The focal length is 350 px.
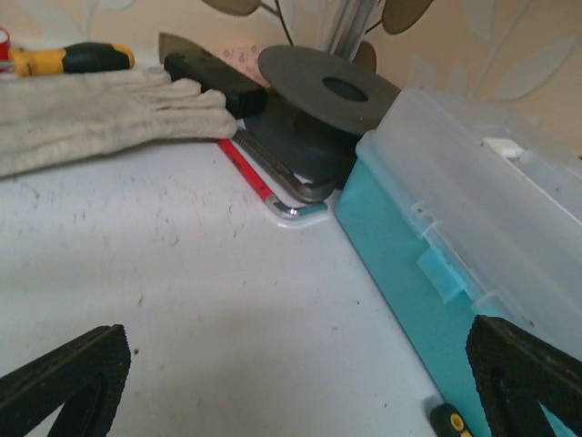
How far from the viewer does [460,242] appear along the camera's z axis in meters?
0.22

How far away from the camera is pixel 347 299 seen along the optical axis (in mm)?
266

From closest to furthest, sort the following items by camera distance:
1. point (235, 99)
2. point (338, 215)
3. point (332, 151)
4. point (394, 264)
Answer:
point (394, 264) < point (338, 215) < point (235, 99) < point (332, 151)

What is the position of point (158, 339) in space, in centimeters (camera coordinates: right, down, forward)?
(-7.3, 6.9, 19.8)

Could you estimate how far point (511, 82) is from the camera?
0.34 metres

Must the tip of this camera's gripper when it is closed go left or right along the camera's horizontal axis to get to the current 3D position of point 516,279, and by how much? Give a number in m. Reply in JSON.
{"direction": "right", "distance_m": 0.126}

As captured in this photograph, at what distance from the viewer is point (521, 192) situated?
0.20 metres

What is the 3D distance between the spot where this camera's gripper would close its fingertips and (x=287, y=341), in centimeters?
13.7

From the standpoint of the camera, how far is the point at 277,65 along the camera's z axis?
0.36 meters

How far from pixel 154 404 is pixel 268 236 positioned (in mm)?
146

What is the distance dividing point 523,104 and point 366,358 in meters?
0.28

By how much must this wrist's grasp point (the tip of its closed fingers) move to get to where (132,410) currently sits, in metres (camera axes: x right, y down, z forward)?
(-0.077, 0.061, 0.074)

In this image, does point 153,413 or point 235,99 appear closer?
point 153,413

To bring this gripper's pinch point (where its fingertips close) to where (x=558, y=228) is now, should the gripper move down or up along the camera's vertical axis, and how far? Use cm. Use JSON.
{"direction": "up", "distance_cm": 2.7}

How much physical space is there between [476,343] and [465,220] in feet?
0.46

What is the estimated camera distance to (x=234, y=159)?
1.096 feet

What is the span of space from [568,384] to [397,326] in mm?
211

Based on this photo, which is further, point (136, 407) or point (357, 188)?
point (357, 188)

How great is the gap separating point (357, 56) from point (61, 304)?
0.51m

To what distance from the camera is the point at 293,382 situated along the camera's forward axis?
0.21 metres

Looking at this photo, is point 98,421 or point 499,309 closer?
point 98,421

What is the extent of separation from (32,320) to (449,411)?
245 mm

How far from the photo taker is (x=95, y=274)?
21.3 centimetres

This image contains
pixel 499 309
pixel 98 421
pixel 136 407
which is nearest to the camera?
pixel 98 421

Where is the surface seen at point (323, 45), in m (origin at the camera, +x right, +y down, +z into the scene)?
(0.054, -0.265, 0.541)

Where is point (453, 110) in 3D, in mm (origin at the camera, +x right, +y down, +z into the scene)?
(114, -74, 242)

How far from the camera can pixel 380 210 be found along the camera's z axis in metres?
0.27
